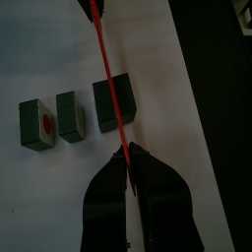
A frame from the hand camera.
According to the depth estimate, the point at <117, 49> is 20.8 centimeters from the camera.
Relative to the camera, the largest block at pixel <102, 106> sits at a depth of 15.2 centimeters.
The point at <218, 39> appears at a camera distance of 21.5 centimeters.
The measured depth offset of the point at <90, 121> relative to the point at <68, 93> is 2.9 centimeters.
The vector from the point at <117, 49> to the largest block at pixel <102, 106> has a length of 8.7 centimeters.
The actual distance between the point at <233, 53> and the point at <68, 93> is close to 22.3 centimeters.
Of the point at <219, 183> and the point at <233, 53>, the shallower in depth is the point at <219, 183>.
